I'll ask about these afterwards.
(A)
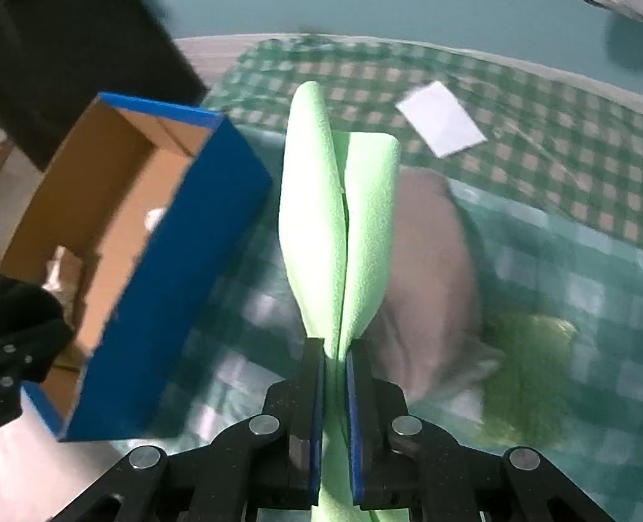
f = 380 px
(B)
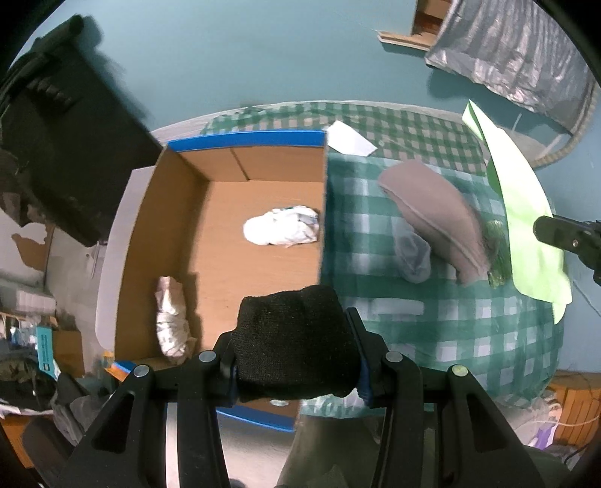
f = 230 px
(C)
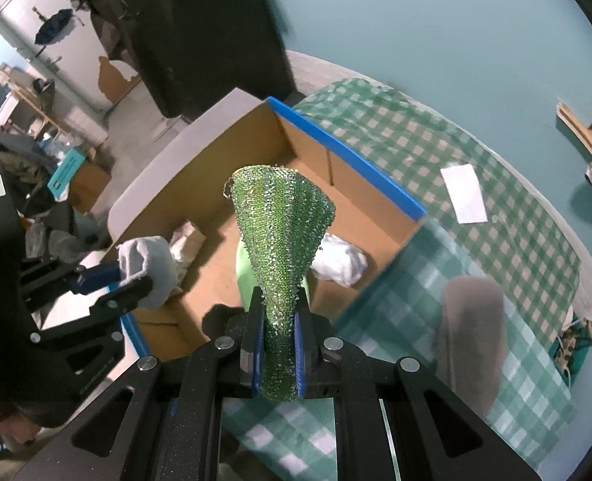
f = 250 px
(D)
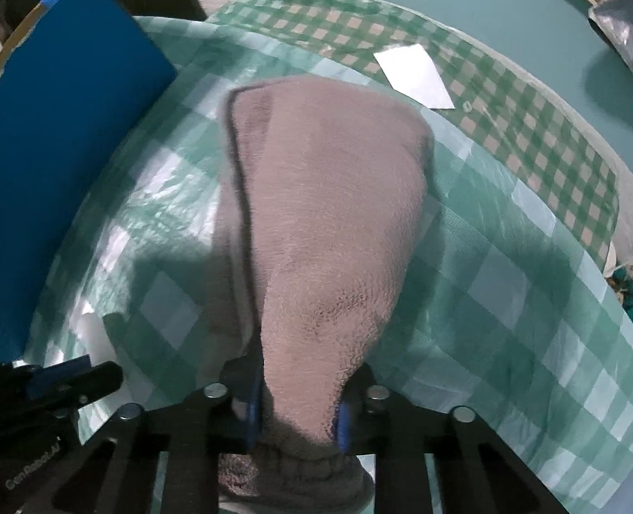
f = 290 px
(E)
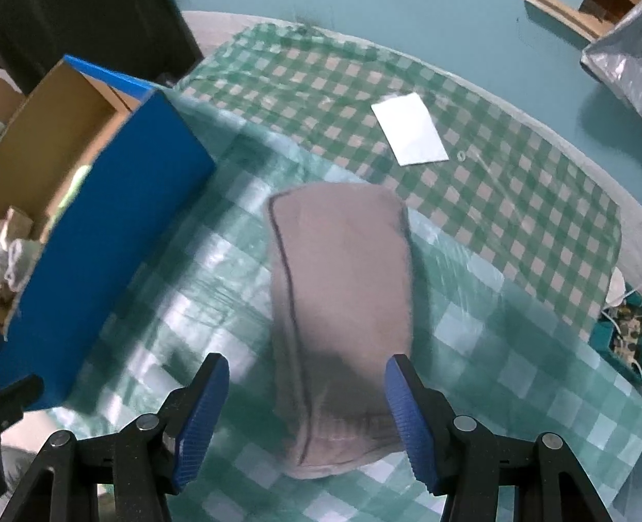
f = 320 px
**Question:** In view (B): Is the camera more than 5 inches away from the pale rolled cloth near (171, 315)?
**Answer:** yes

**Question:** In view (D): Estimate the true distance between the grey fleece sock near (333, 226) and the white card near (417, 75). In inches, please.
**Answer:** about 21.6 inches

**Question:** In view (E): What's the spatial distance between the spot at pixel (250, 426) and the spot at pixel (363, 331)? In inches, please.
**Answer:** about 4.8 inches

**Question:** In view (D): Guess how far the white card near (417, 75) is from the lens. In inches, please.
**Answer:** about 18.5 inches

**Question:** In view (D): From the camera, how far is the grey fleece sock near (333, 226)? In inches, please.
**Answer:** about 4.0 inches

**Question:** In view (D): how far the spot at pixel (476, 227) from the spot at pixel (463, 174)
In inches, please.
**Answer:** about 1.1 inches

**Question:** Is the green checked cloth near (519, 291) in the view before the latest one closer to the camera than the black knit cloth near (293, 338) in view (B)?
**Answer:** no

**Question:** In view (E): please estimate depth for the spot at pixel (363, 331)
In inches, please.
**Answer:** about 6.9 inches

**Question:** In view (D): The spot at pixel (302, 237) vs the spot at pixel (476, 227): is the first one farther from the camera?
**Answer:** no

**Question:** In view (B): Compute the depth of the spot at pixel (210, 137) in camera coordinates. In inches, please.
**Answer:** about 9.7 inches

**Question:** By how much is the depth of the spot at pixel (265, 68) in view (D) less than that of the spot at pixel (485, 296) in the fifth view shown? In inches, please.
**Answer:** 2.9 inches

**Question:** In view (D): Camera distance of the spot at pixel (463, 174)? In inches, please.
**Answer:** about 5.2 inches

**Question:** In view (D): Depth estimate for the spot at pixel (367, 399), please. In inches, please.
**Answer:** about 3.0 inches

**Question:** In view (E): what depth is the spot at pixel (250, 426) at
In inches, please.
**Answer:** about 8.5 inches

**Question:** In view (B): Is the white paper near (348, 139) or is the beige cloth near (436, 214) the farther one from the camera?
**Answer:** the white paper

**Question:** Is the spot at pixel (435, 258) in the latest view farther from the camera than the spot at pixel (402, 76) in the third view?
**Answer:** no

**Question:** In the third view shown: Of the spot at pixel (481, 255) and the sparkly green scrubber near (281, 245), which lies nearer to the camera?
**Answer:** the sparkly green scrubber near (281, 245)

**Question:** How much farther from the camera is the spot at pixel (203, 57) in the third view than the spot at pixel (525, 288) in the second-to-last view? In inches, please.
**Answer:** 20.5 inches

